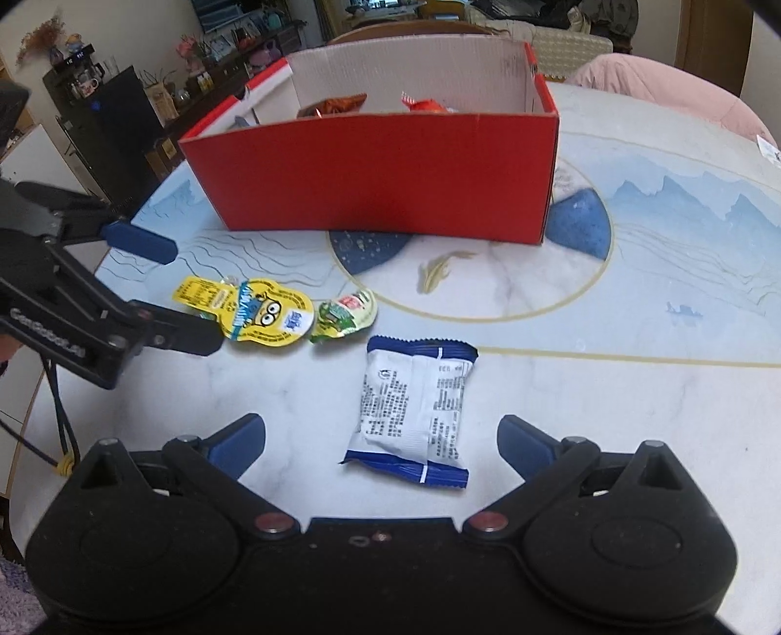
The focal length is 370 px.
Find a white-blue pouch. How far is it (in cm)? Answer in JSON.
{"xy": [405, 435], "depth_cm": 17.6}
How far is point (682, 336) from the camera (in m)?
0.191
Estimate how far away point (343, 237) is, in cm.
28.8
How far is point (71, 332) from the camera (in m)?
0.090
